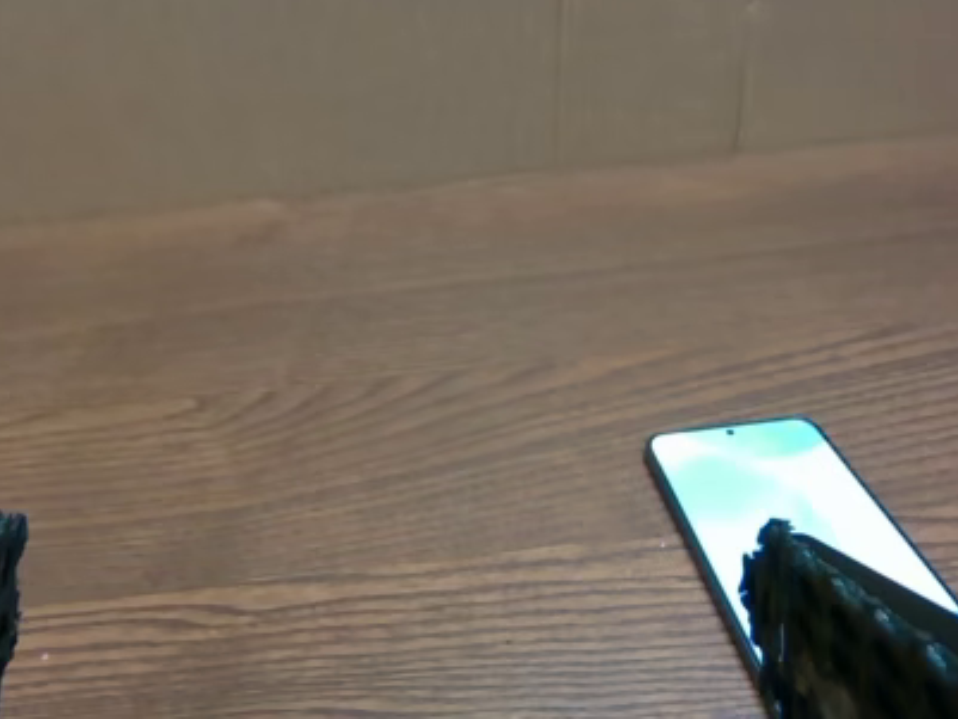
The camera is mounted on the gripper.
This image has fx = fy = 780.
- How far forward is the phone, measured from the fingertips along where the gripper points?
- 7.1 inches
- Test item: indicate whether the phone is located left or right of the gripper.
- right
